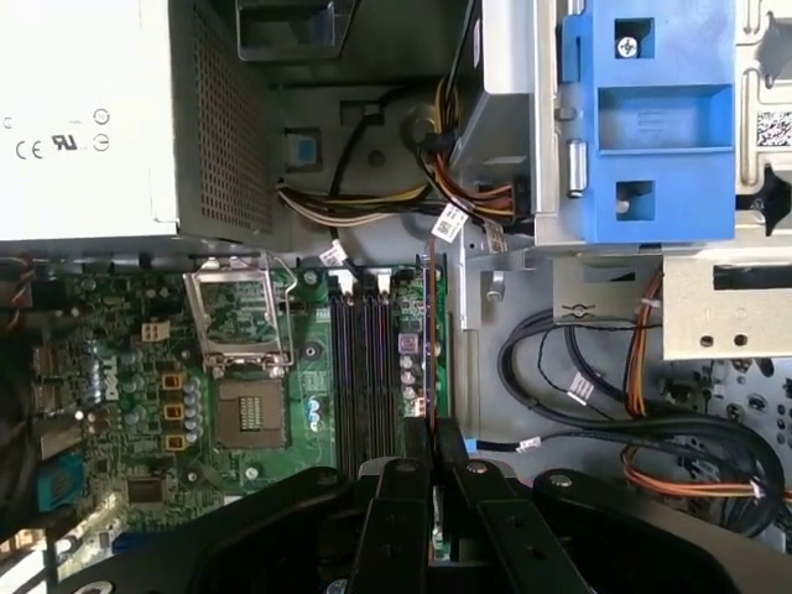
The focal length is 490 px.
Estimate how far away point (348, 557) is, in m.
0.109
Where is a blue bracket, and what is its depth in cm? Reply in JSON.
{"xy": [650, 62], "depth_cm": 13.1}
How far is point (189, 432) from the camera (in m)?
0.289
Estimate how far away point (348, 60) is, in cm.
25.6
